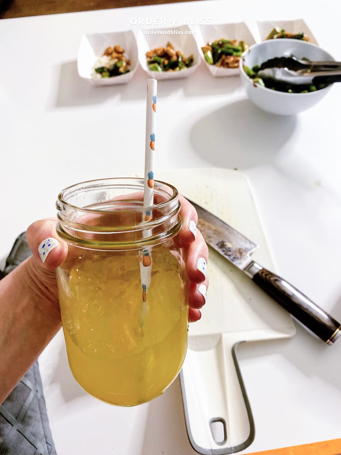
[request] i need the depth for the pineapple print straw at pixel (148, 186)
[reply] 28.6 centimeters
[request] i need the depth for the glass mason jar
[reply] 29.3 centimeters
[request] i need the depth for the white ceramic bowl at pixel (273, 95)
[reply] 51.3 centimeters
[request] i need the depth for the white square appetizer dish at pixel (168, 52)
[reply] 61.3 centimeters
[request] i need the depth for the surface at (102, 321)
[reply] 29.0 centimeters
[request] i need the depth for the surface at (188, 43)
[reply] 63.0 centimeters
